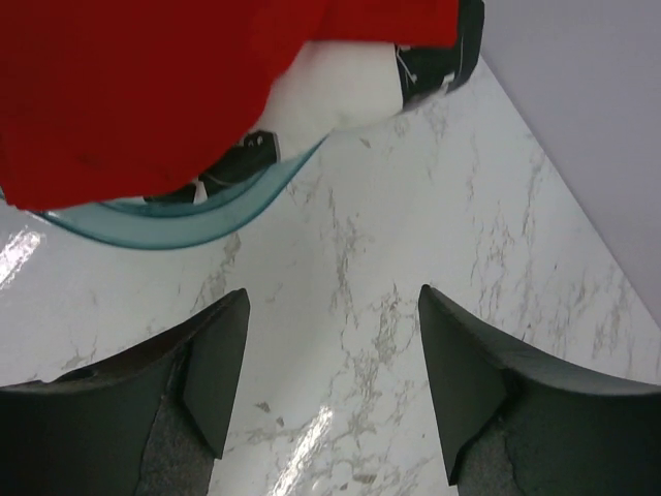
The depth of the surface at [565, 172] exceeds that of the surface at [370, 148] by 14 cm.
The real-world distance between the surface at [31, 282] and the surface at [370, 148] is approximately 26 cm.
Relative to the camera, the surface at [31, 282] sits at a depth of 23 cm.
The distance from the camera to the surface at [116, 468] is 6 cm.
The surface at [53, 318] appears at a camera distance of 24 cm.
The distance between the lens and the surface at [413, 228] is 37 cm.
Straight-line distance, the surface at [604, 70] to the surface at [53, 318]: 47 cm.
